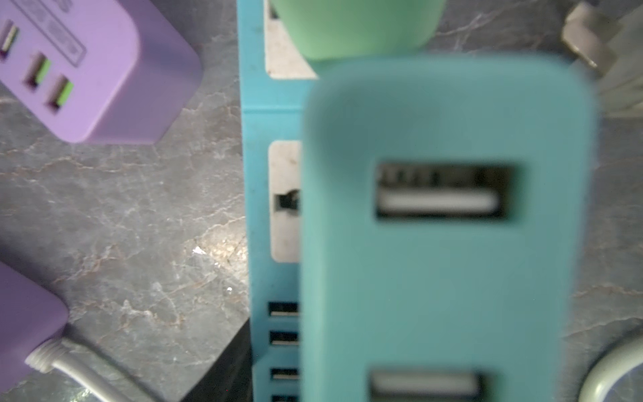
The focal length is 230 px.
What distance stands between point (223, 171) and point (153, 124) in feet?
0.11

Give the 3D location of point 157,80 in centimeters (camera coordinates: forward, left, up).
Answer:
(8.2, 6.0, 3.8)

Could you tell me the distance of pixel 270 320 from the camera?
0.234 feet

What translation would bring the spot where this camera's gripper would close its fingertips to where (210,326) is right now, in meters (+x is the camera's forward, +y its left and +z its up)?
(0.035, 0.064, -0.020)

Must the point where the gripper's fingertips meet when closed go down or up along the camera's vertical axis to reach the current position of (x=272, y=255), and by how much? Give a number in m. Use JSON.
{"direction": "up", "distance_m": 0.033}

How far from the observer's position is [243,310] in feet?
0.41

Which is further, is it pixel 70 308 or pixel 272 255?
pixel 70 308

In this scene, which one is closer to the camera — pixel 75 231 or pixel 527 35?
pixel 527 35

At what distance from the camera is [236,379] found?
6.3 centimetres

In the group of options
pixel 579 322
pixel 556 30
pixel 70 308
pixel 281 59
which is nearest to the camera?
pixel 281 59

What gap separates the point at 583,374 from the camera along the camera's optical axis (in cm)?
11.1

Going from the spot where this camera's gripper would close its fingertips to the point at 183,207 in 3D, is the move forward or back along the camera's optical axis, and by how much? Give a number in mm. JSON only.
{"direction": "forward", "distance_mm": 20}

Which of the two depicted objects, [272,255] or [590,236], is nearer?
[272,255]

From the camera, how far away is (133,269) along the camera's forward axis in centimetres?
12.6

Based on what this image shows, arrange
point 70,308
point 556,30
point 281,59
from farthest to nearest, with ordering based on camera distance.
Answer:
point 70,308, point 556,30, point 281,59

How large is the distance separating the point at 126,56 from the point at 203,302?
0.366 ft

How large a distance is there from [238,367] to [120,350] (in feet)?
0.44

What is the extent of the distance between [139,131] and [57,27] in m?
0.03

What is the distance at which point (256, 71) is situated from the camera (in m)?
0.06

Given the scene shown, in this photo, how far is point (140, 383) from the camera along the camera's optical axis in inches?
5.68

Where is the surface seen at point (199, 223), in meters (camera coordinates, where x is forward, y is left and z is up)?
(0.116, 0.064, -0.014)

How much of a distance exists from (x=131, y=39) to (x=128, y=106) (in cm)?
2.1

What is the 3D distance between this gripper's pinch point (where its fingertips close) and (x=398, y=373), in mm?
64

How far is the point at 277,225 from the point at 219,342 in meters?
0.11

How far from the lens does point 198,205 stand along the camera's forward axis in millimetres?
114

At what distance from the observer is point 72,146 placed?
0.11 meters

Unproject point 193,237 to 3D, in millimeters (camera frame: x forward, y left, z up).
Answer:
(118, 68, -21)
